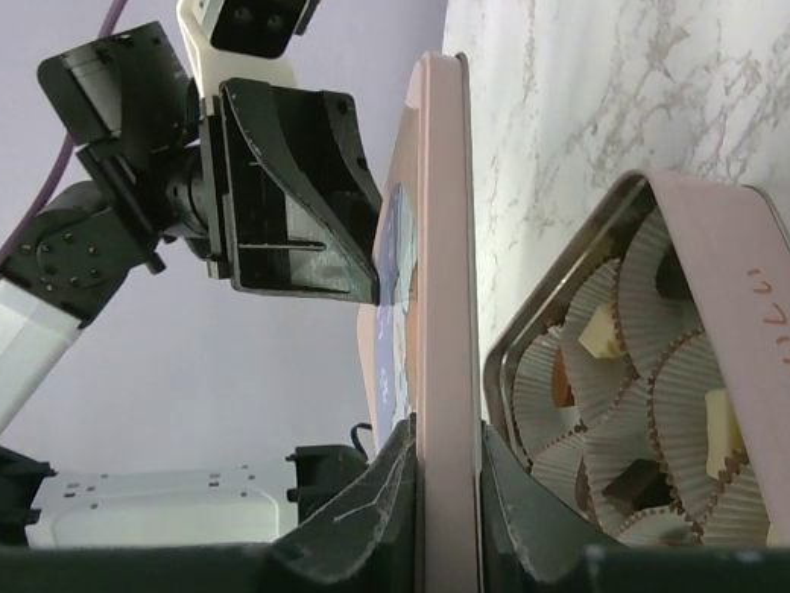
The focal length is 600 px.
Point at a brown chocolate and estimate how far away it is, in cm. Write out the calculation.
Position in the image: (672, 283)
Edges: (662, 257), (677, 300)
Size in pixels = sqrt((677 - 662)^2 + (300 - 257)^2) = 46 px
Actual size: about 2.1 cm
Distance = focal length * actual size / size in pixels = 600 * 2.1 / 46 = 27.4 cm
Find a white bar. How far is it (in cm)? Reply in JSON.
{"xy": [25, 335], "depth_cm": 35.9}
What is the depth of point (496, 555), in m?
0.07
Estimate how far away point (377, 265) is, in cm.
27.4
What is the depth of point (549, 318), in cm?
33.4
